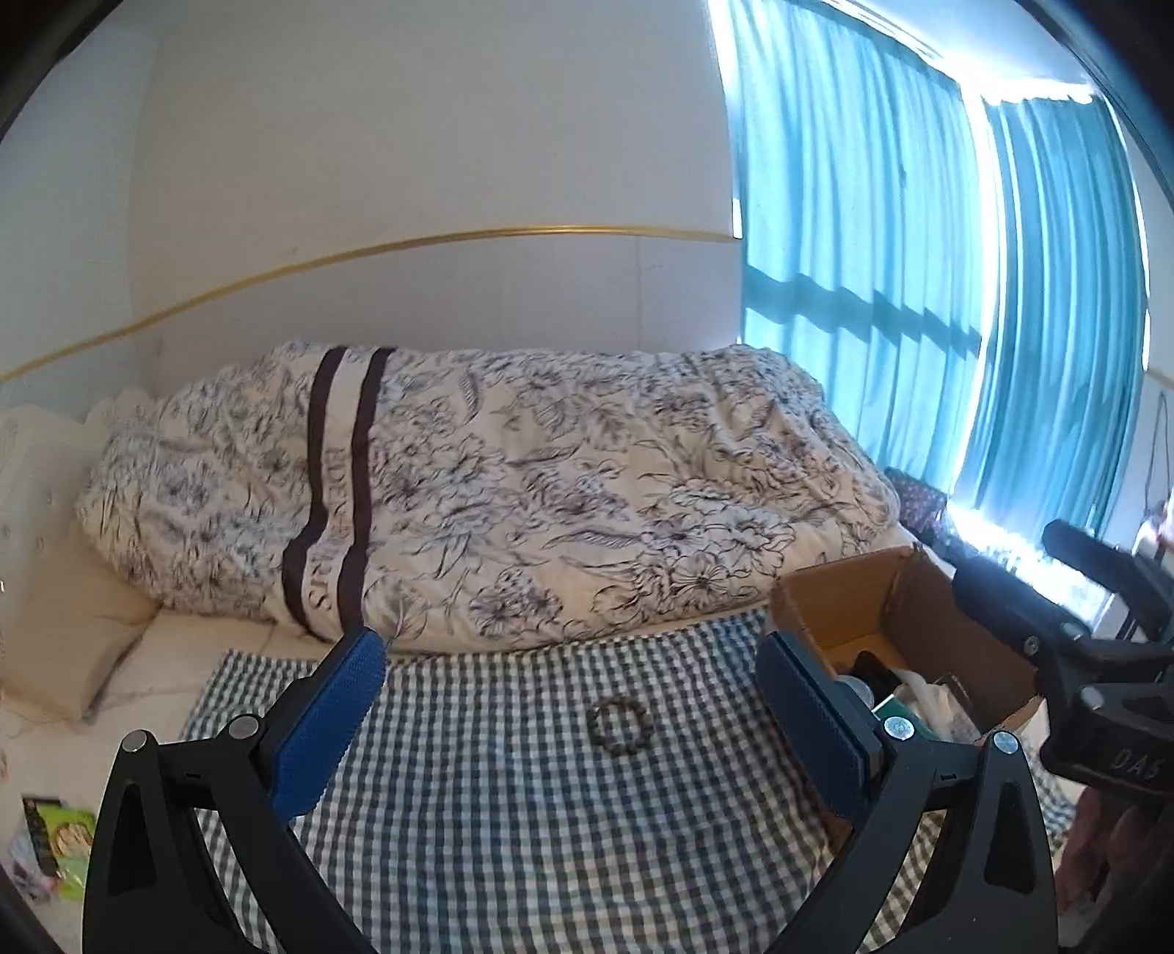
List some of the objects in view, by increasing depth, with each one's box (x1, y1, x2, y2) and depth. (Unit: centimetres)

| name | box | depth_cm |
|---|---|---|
| checkered cloth | [184, 611, 831, 954] | 37.1 |
| brown cardboard box | [770, 547, 1040, 732] | 47.7 |
| floral duvet | [79, 343, 897, 652] | 73.2 |

